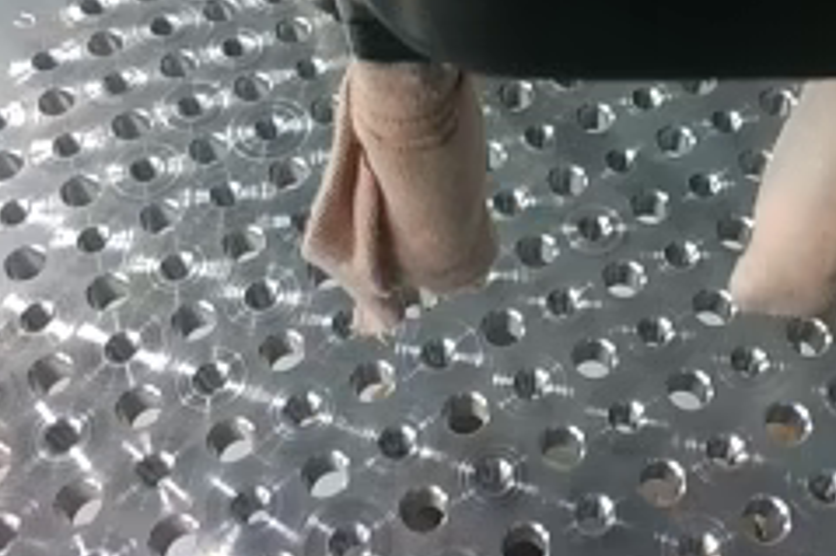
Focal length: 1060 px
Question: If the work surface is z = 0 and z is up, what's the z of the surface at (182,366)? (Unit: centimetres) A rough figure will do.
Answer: 0

